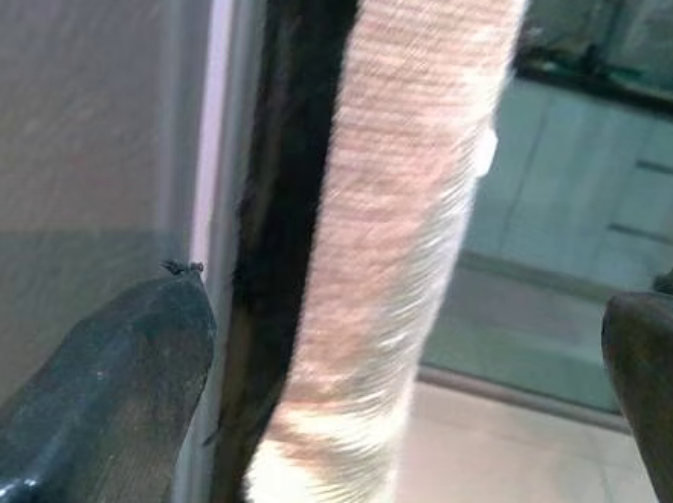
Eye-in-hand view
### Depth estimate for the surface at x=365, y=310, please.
Close to 11.2 cm.

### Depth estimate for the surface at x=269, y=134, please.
Close to 9.4 cm.

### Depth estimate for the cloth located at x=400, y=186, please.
Close to 10.0 cm.

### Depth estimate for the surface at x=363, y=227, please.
Close to 10.2 cm.

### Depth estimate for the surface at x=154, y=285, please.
Close to 9.6 cm.

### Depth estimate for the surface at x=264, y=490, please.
Close to 12.1 cm.

